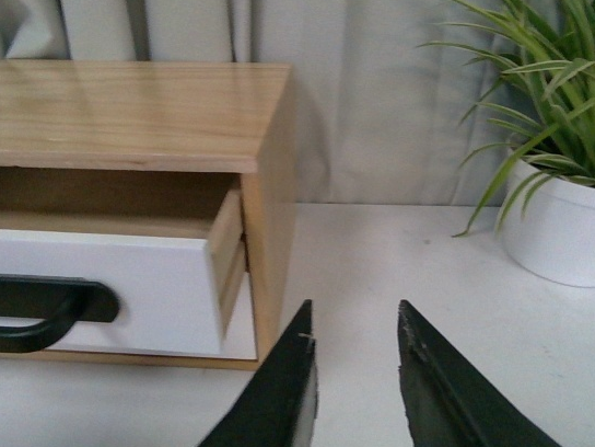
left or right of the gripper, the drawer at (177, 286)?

Left

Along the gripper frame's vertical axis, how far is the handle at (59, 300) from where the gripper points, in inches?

3.4 in down

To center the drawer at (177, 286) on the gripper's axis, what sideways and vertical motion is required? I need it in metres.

0.078 m to the left; 0.077 m down

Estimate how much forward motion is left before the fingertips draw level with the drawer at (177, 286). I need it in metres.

Around 0.101 m

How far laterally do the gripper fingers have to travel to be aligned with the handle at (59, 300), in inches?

5.6 in to the left

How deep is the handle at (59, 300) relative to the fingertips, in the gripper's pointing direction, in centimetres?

Around 9.9 cm

